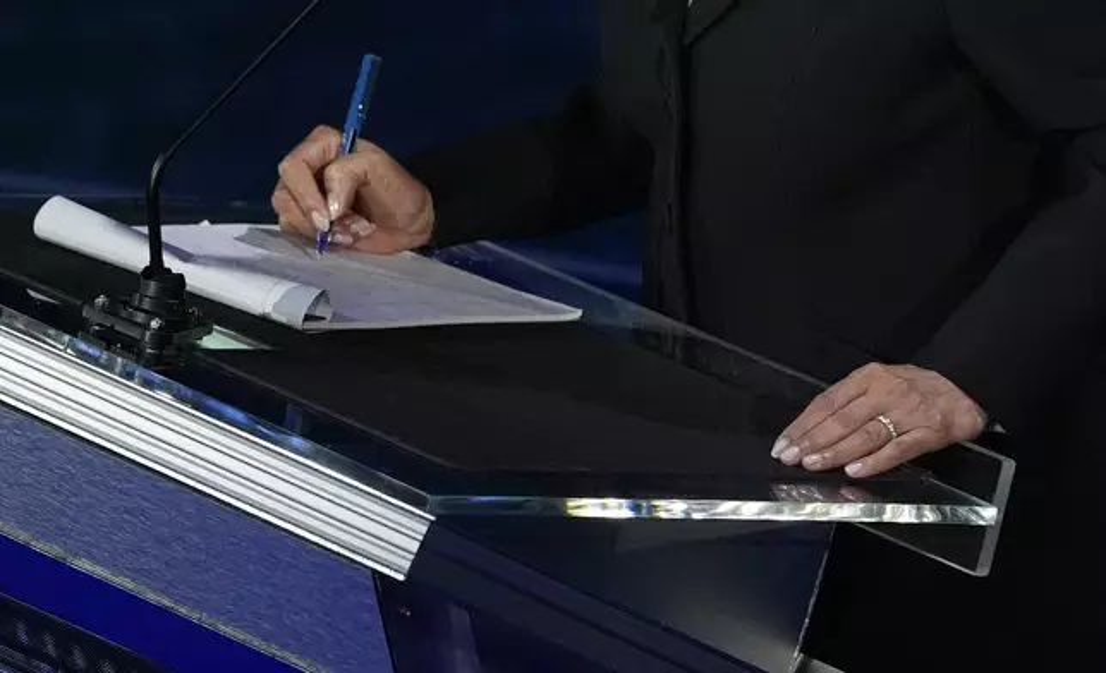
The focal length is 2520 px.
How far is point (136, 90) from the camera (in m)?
2.533
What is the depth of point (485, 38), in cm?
243.1
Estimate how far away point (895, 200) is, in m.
1.706
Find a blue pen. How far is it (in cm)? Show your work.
Location: (354, 122)
Edge pixels: (320, 253), (373, 55)
Apparent span = √((373 − 320)² + (253 − 55)²) = 205 px
True span ≈ 13.9 cm
Depth = focal length × true span / apparent span = 2520 × 13.9 / 205 = 170.9 cm
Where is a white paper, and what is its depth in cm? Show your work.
Location: (303, 275)
Edge pixels: (35, 229), (576, 316)
Apparent span = √((576 − 35)² + (316 − 229)²) = 548 px
True span ≈ 34.7 cm
Depth = focal length × true span / apparent span = 2520 × 34.7 / 548 = 159.6 cm
